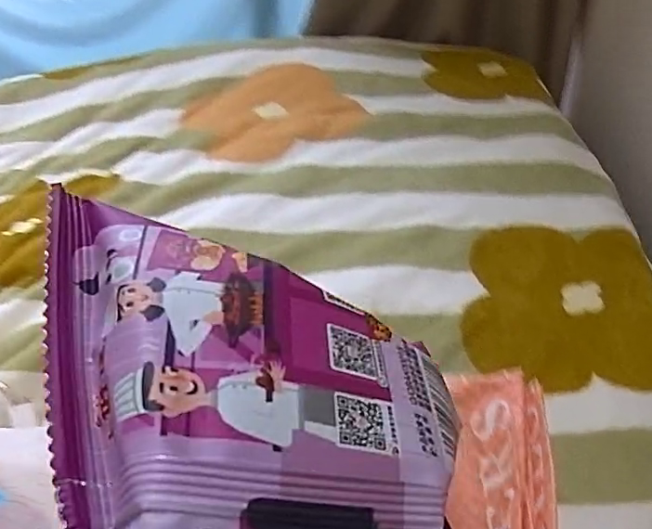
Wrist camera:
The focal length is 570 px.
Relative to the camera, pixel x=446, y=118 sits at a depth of 87cm.
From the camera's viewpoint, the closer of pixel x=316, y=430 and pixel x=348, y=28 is pixel x=316, y=430.
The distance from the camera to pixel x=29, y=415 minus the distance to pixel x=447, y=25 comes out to -66cm.
